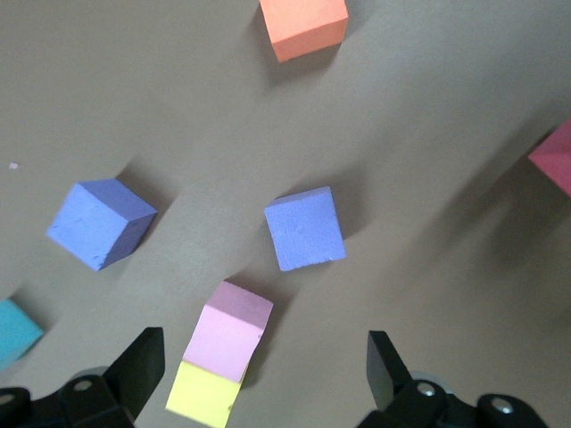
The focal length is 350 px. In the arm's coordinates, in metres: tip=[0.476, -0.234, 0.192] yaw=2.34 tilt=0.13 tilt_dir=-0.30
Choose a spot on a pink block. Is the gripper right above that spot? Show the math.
Pink block: at (233, 321)
Spot straight below the gripper: (294, 265)
Gap right in the image: about -0.058 m
Gap up in the image: about -0.054 m
Image right, in the arm's axes = (cos(yaw), sin(yaw)) = (cos(2.34), sin(2.34)) = (-0.696, 0.718)
Image up, in the arm's axes = (-sin(yaw), cos(yaw)) = (-0.718, -0.696)
Move = gap right * image right + gap up * image up = -0.058 * (-0.696, 0.718) + (-0.054) * (-0.718, -0.696) = (0.079, -0.004) m
Goal = tip + move = (0.476, -0.234) + (0.079, -0.004) = (0.555, -0.238) m
Distance to move = sqrt(0.079^2 + (-0.004)^2) = 0.079 m
Lined up (within 0.02 m)? 0.079 >= 0.02, so no
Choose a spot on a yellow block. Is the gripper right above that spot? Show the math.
Yellow block: at (202, 396)
Spot straight below the gripper: (294, 265)
Gap right in the image: about -0.093 m
Gap up in the image: about -0.135 m
Image right, in the arm's axes = (cos(yaw), sin(yaw)) = (cos(2.34), sin(2.34)) = (-0.696, 0.718)
Image up, in the arm's axes = (-sin(yaw), cos(yaw)) = (-0.718, -0.696)
Move = gap right * image right + gap up * image up = -0.093 * (-0.696, 0.718) + (-0.135) * (-0.718, -0.696) = (0.162, 0.027) m
Goal = tip + move = (0.476, -0.234) + (0.162, 0.027) = (0.638, -0.207) m
Distance to move = sqrt(0.162^2 + 0.027^2) = 0.164 m
Lined up (within 0.02 m)? 0.164 >= 0.02, so no
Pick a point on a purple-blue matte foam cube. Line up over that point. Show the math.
Purple-blue matte foam cube: at (102, 222)
Spot straight below the gripper: (294, 265)
Gap right in the image: about -0.175 m
Gap up in the image: about 0.038 m
Image right, in the arm's axes = (cos(yaw), sin(yaw)) = (cos(2.34), sin(2.34)) = (-0.696, 0.718)
Image up, in the arm's axes = (-sin(yaw), cos(yaw)) = (-0.718, -0.696)
Move = gap right * image right + gap up * image up = -0.175 * (-0.696, 0.718) + 0.038 * (-0.718, -0.696) = (0.095, -0.152) m
Goal = tip + move = (0.476, -0.234) + (0.095, -0.152) = (0.571, -0.386) m
Distance to move = sqrt(0.095^2 + (-0.152)^2) = 0.179 m
Lined up before moving (within 0.02 m)? 0.179 >= 0.02, so no
